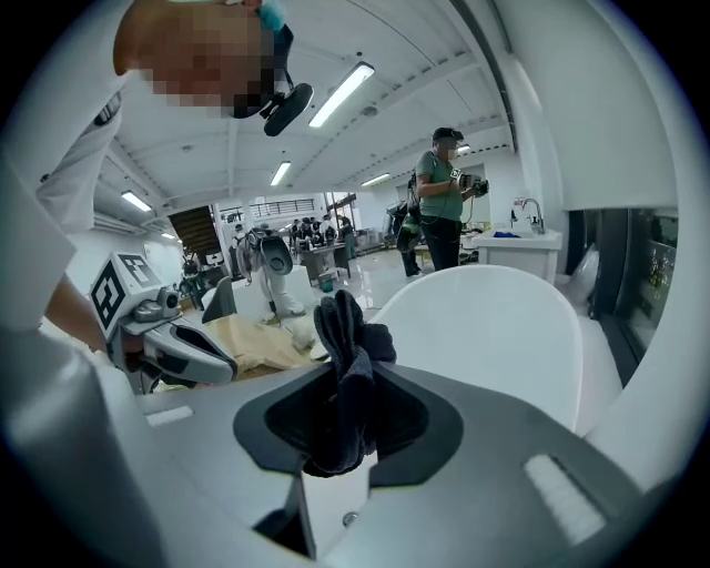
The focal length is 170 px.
Distance, the surface at 224,233 to the surface at 487,155? In metres, please. Tell me briefly. 7.29m
Find the real distance, not the image one, between the surface at 315,127 and the surface at 300,142. In metres, please. Tell me briefly. It comes to 0.72m.
Looking at this photo, what's the depth of the surface at 487,155? In metres, please. Tell me briefly. It's 3.00m away.
